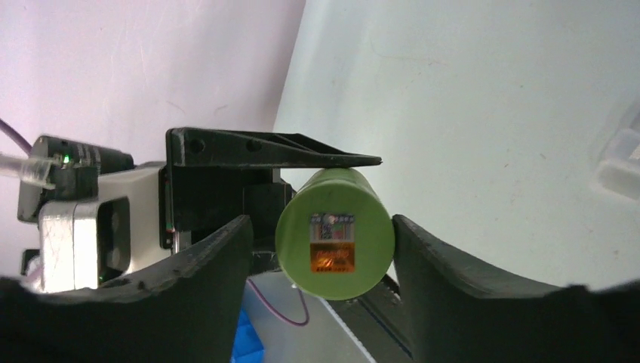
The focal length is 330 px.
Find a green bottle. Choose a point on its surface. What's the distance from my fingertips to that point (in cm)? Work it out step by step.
Where the fingertips would meet: at (321, 220), depth ≈ 14.9 cm
Green bottle: at (334, 231), depth ≈ 13.3 cm
Ahead = object depth - fingertip depth = 13.3 - 14.9 = -1.6 cm
Right of the fingertips ≈ 0.5 cm
Down from the fingertips ≈ 0.3 cm
Total distance = √(ahead² + right² + down²) = √((-1.6)² + 0.5² + 0.3²) = 1.7 cm
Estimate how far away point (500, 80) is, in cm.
37.5
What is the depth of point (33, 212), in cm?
19.9
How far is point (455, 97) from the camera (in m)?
0.42
